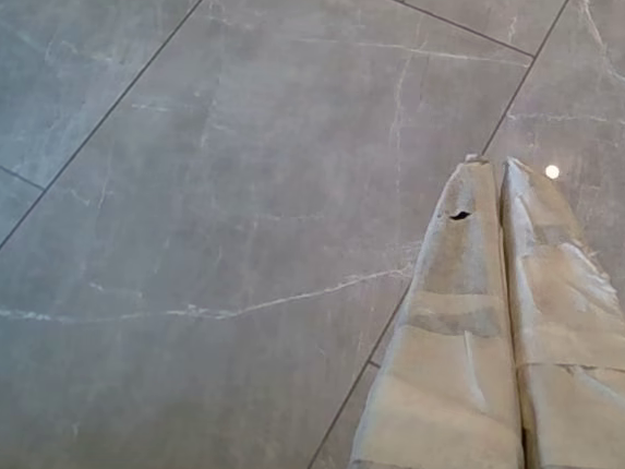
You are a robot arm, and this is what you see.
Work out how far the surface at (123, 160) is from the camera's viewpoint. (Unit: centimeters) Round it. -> 84 cm
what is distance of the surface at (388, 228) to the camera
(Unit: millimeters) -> 762 mm
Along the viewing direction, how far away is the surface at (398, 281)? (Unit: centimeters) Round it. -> 74 cm
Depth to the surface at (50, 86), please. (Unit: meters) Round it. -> 0.90 m
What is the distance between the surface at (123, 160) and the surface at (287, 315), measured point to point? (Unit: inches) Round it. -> 11 in
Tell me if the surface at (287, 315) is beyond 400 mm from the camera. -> Yes
